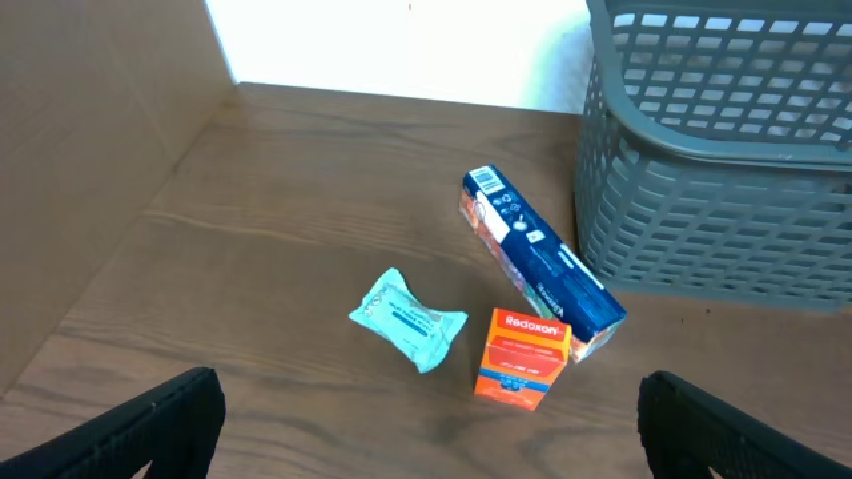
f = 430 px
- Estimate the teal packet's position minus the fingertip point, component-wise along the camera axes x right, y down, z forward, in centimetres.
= (-0.8, 6.6, 39.2)
